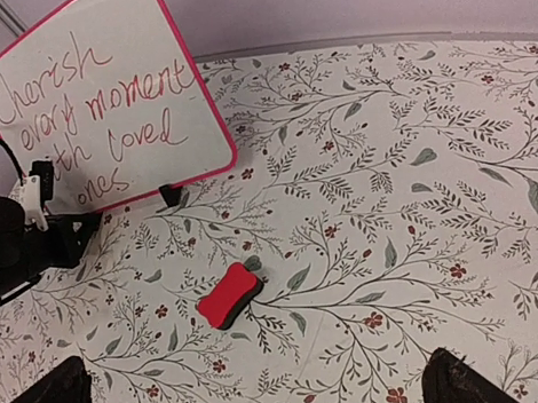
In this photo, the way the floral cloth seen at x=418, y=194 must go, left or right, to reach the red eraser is left.
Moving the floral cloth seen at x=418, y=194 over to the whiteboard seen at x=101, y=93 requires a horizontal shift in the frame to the left.
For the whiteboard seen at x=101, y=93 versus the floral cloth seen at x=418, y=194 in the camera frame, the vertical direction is up.
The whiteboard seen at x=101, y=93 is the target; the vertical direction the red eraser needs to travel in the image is up.
